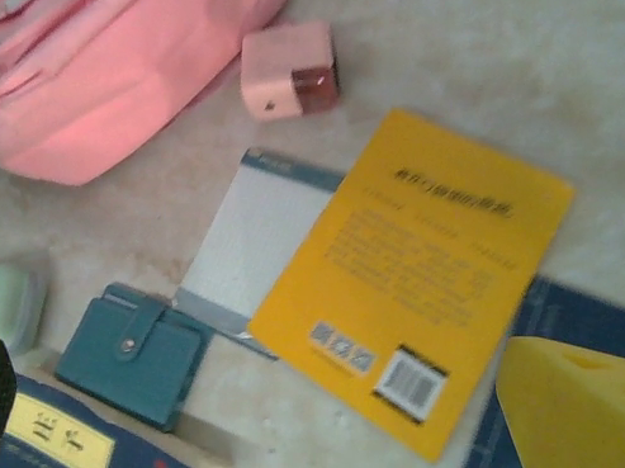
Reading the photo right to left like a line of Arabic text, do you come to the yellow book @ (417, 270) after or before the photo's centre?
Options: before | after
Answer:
before
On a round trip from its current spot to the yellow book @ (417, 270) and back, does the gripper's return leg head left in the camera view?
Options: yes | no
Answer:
yes
